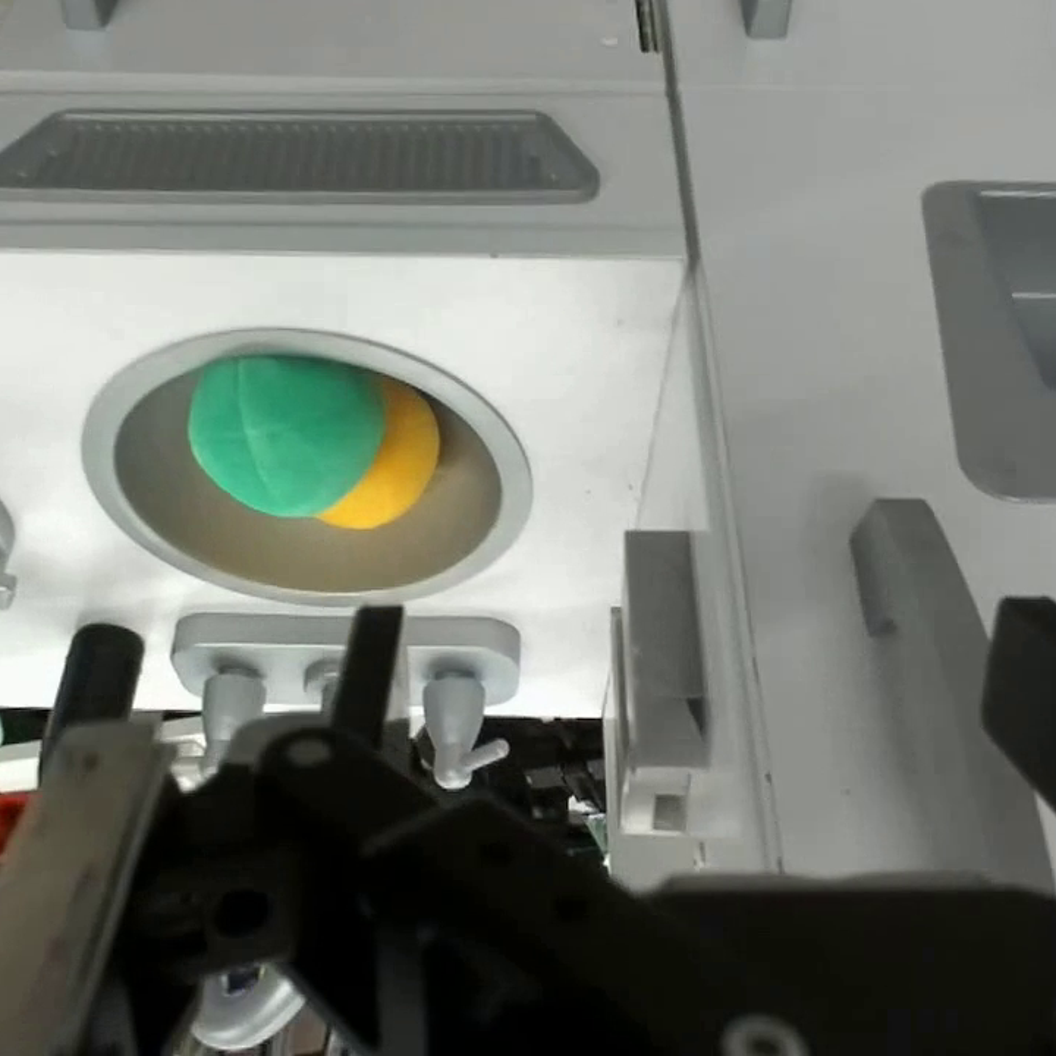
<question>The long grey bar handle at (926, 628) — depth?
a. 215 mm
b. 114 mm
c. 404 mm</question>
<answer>a. 215 mm</answer>
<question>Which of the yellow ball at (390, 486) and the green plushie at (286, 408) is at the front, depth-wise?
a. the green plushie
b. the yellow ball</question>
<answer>a. the green plushie</answer>
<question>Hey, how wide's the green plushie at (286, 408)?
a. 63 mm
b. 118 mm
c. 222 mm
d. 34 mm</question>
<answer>a. 63 mm</answer>
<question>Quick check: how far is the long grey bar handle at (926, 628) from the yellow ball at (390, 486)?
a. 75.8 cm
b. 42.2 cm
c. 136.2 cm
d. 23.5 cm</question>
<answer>d. 23.5 cm</answer>
